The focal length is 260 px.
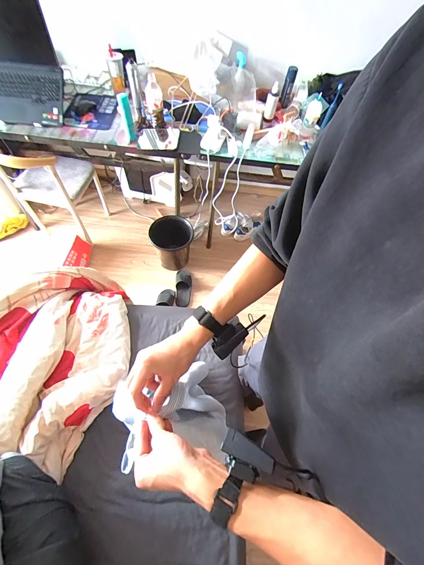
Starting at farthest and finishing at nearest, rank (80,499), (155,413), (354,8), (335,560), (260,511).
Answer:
(354,8) > (80,499) > (155,413) > (260,511) > (335,560)

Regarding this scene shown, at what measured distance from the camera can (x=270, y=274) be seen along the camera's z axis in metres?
0.445

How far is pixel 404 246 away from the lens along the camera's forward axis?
0.717 ft

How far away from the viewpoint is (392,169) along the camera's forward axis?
0.731 ft

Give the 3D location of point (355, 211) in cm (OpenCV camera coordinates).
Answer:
(14.2, -7.0, 25.7)

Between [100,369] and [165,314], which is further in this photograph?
[165,314]

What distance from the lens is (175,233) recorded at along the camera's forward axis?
1.572 m

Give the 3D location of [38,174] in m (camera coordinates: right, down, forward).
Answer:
(-1.020, -0.633, 1.527)

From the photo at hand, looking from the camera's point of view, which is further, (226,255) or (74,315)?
(226,255)

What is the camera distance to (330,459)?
1.077 feet

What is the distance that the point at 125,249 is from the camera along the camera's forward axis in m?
1.779

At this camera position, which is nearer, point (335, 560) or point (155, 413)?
point (335, 560)

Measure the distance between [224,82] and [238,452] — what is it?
1.583 meters

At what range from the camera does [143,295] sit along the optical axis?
161.6cm

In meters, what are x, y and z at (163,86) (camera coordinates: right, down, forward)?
(-0.236, -0.955, 1.271)

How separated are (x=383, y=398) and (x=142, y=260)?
166.0 centimetres

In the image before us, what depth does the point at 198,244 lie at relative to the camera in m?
1.864

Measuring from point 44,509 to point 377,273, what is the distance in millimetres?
947

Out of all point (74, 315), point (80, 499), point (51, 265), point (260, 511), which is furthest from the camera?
point (51, 265)

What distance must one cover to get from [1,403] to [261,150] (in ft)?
4.563

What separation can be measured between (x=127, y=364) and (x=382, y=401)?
946 millimetres

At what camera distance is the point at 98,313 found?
1.049 metres

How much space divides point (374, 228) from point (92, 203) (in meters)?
2.124
